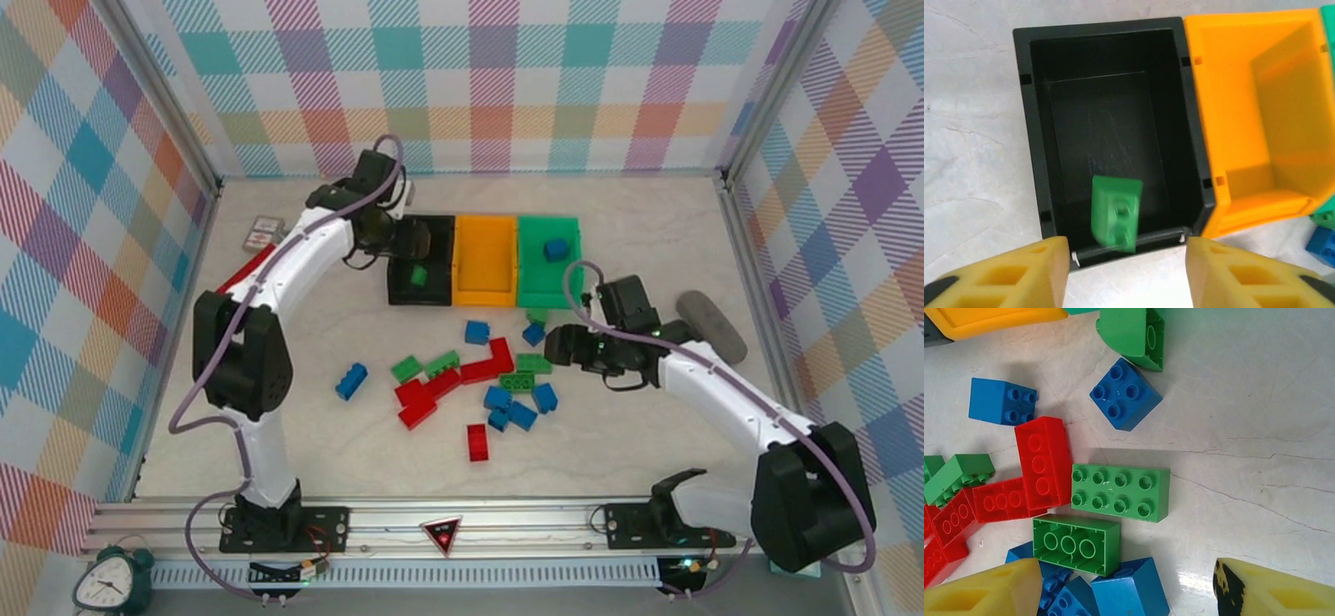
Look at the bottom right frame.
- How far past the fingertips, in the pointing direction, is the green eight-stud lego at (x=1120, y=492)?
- 7.6 centimeters
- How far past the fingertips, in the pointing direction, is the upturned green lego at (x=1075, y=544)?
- 7.3 centimeters
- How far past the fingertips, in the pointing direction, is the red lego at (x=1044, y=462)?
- 10.4 centimeters
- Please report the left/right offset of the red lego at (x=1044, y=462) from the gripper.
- 5.7 centimeters to the left
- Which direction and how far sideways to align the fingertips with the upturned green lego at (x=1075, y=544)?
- 3.4 centimeters to the left
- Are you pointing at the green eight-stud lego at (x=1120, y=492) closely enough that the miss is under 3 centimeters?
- yes
